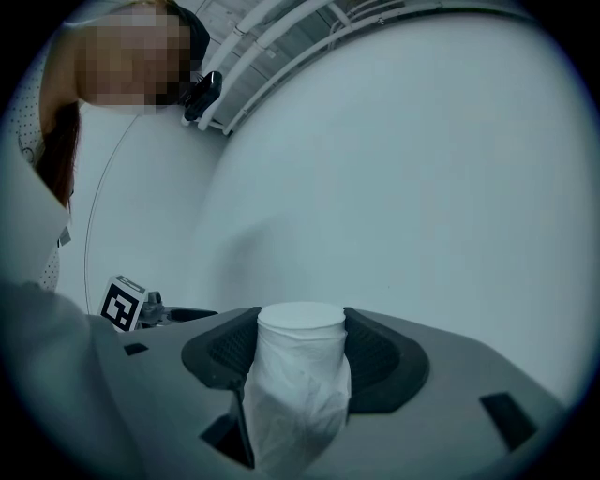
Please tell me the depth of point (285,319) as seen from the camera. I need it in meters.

0.079 m

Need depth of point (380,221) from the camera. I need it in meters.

0.148 m

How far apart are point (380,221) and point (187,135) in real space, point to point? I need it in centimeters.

164.9 cm

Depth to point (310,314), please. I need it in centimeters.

8.6 cm

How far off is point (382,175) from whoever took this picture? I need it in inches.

6.1 in

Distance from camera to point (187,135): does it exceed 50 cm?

yep

